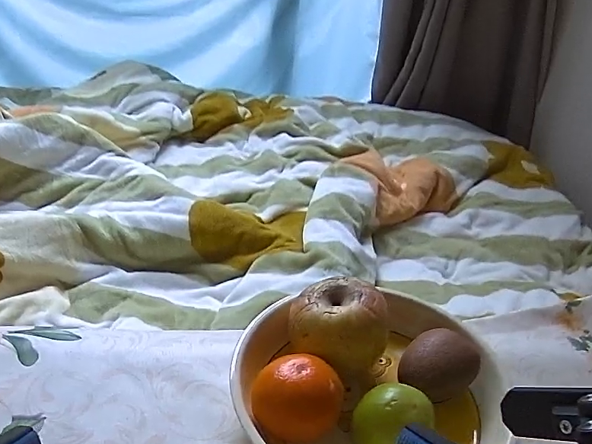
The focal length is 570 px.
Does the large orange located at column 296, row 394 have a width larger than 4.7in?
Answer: no
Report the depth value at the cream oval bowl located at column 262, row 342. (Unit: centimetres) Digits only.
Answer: 40.0
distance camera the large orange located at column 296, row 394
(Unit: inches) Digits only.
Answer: 13.1
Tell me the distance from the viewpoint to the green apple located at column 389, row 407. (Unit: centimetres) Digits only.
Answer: 32.5
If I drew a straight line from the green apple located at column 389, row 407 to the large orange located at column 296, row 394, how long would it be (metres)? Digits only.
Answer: 0.057
